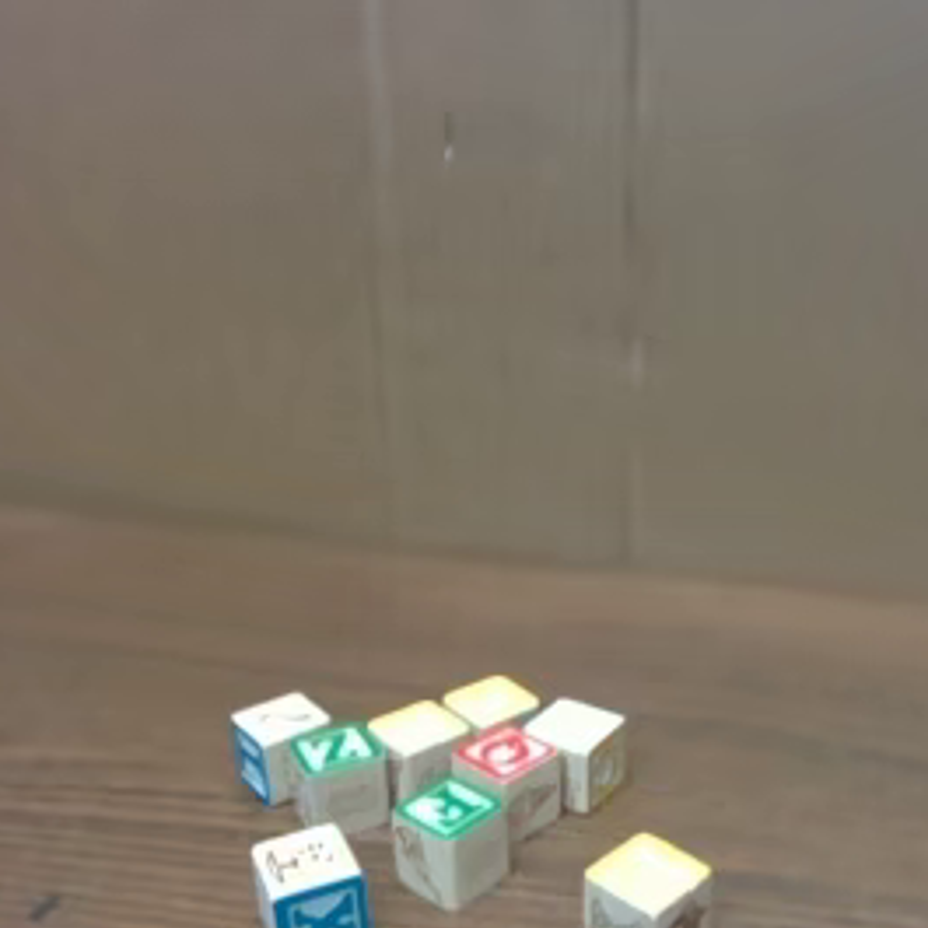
Would a ruler show the cream hammer-picture cube at (x=453, y=838) as wider than 70 mm?
Answer: no
Say the depth of the pale picture block at (x=646, y=898). Answer in millimeters. Reply in plain English.
Answer: 346 mm.
